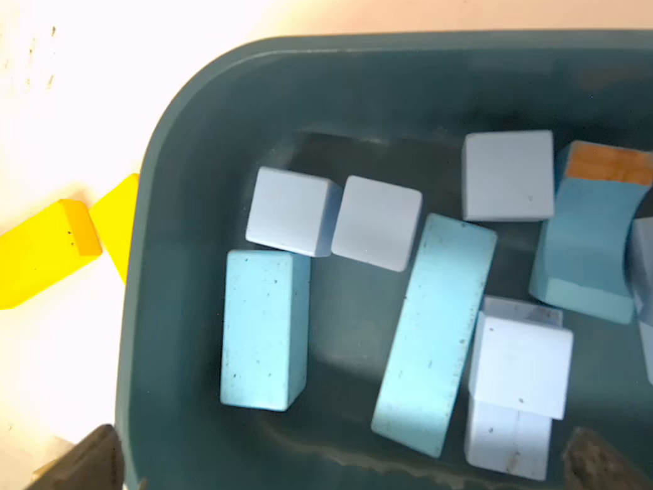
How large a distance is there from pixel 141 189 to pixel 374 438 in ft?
0.440

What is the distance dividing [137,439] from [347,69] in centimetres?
13.4

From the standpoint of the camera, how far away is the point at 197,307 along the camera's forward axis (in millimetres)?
173

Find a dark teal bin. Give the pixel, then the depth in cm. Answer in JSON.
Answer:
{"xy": [158, 228], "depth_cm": 15.0}

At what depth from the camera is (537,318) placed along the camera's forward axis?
0.521 feet

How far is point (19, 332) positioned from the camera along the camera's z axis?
238 mm

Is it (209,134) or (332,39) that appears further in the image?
(209,134)

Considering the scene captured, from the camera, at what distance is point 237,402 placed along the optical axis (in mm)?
176

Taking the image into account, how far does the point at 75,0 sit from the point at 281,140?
0.149m

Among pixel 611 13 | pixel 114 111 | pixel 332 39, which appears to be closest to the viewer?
pixel 332 39

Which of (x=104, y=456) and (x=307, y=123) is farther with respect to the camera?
(x=307, y=123)

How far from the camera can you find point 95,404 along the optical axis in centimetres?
22.7

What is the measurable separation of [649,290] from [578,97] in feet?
0.234

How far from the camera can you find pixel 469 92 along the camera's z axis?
149mm

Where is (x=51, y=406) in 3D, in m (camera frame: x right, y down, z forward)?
(-0.143, 0.077, 0.233)

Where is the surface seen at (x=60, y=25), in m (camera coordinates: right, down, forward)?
(-0.148, -0.115, 0.234)

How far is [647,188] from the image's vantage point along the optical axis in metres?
0.154

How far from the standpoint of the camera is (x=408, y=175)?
0.617 feet
